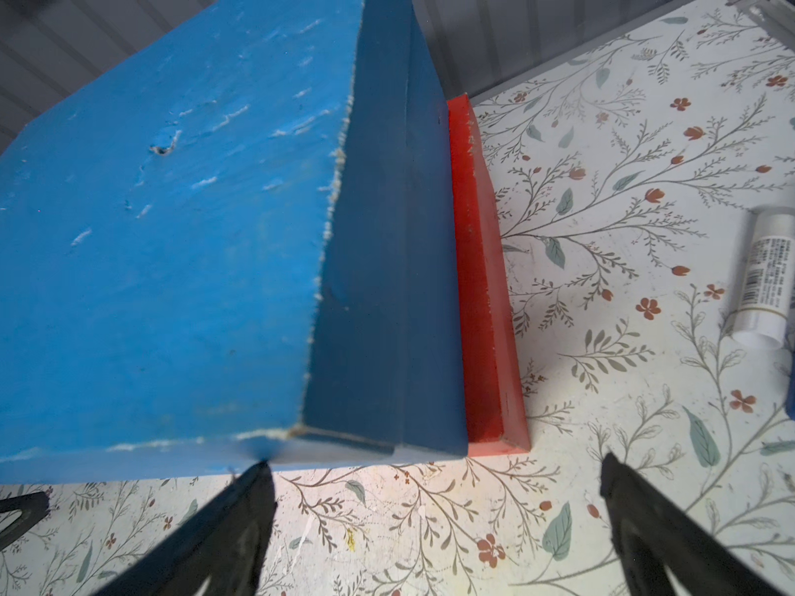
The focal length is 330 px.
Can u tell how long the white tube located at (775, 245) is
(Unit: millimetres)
99 millimetres
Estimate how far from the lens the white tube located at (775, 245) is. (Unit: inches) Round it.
9 inches
